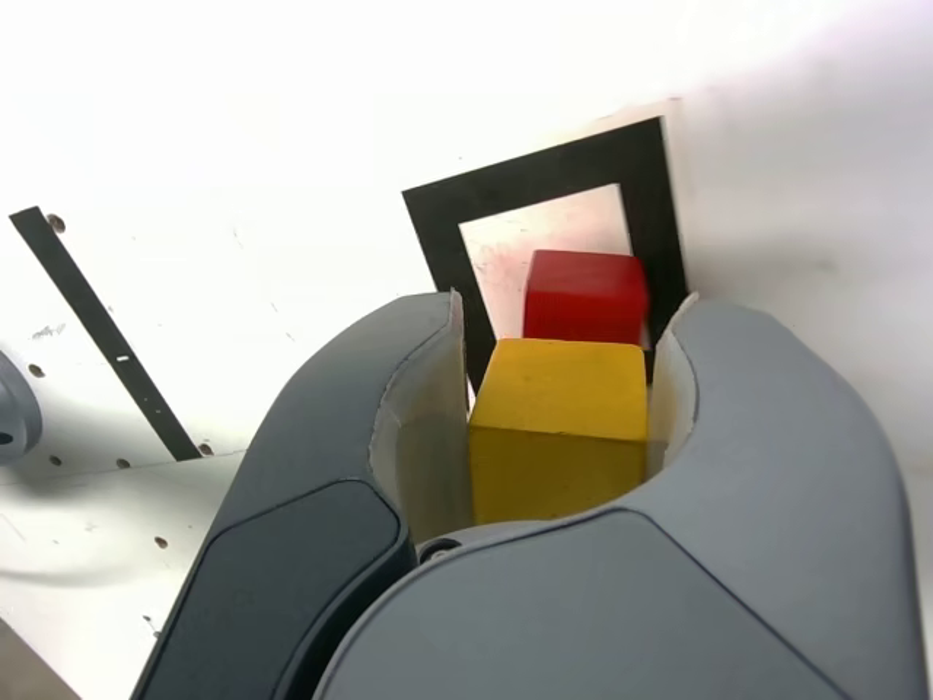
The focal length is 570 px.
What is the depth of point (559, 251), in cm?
21.8
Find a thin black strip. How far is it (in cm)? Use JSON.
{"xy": [53, 255], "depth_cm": 27.1}
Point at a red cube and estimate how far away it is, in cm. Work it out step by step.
Location: (580, 295)
Edges: (525, 293), (647, 301)
Size in pixels = sqrt((647 - 525)^2 + (301 - 293)^2) = 122 px
Actual size: about 3.9 cm
Depth = focal length * actual size / size in pixels = 570 * 3.9 / 122 = 18.2 cm
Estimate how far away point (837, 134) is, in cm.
18.2
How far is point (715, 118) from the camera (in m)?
0.187
